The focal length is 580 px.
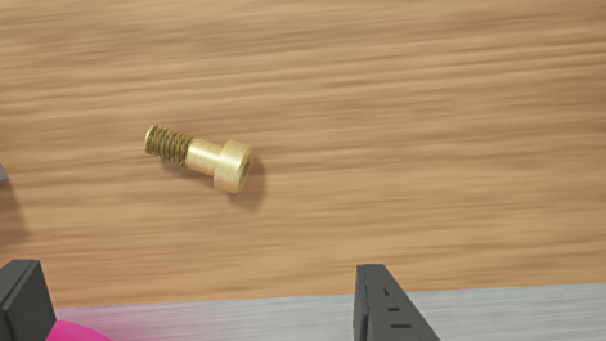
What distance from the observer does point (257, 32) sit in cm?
21.9

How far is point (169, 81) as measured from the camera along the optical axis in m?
0.224

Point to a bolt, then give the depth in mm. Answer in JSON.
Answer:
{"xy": [202, 156], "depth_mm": 209}

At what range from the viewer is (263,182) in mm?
222

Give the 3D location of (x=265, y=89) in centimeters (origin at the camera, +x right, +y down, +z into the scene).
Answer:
(-1.4, -3.1, 22.0)

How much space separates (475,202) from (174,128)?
118 millimetres

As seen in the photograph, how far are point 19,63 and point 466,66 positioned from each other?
0.173 metres

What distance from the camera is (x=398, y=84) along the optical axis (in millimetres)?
214

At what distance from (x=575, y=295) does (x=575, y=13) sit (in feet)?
0.338

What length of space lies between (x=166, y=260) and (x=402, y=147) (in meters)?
0.103

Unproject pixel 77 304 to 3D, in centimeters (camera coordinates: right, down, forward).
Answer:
(-9.2, 5.5, 23.4)

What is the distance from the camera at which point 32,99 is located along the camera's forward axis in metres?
0.230

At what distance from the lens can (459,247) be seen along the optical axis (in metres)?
0.216

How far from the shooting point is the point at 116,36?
22.5cm

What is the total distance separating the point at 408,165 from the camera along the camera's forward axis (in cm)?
21.6
